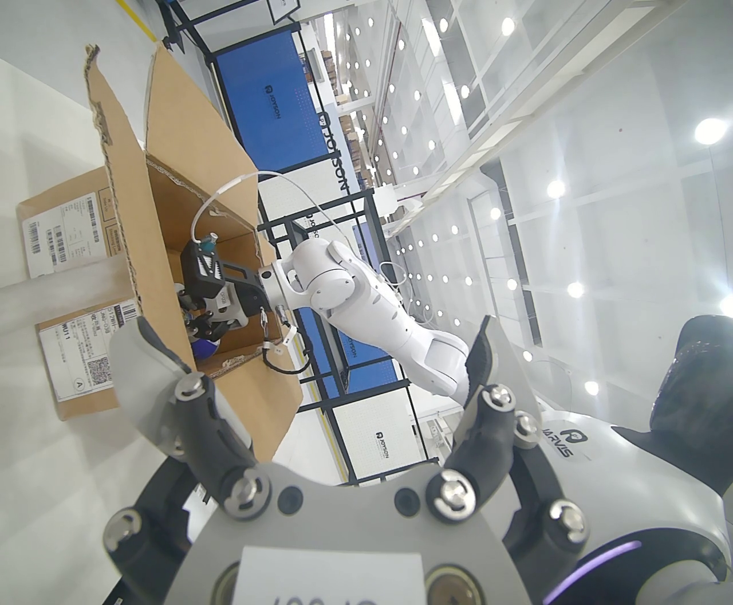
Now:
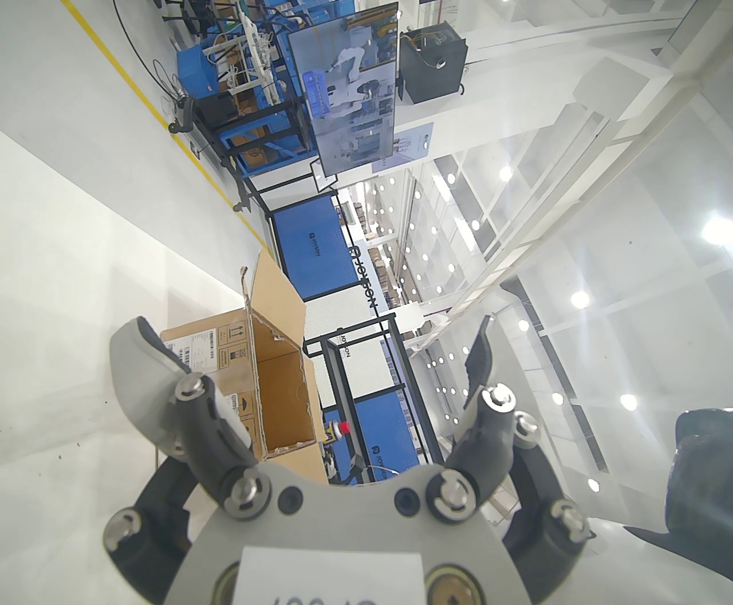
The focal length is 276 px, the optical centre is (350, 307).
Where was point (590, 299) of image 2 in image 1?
[566, 189]
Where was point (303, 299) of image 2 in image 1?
[263, 174]
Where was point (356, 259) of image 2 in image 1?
[326, 129]
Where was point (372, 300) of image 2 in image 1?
[343, 181]
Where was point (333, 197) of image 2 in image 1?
[295, 35]
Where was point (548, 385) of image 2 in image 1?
[506, 272]
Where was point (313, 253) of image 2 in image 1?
[270, 116]
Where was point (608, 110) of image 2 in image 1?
out of view
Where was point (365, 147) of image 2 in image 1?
out of view
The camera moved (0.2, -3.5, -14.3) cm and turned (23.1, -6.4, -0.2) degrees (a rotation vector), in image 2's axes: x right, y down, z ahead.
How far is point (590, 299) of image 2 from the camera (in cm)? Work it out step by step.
Match in image 1: (566, 189)
Lens distortion: too large to triangulate
Depth by eye ≈ 588.8 cm
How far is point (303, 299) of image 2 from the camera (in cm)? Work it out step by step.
Match in image 1: (263, 174)
Lens distortion: small
Without the rotation = (263, 174) rotated by (-23.1, 6.4, 0.2) degrees = (303, 296)
Shift in y = 296 − 299 = -3 px, too small to triangulate
Depth by eye ≈ 374.2 cm
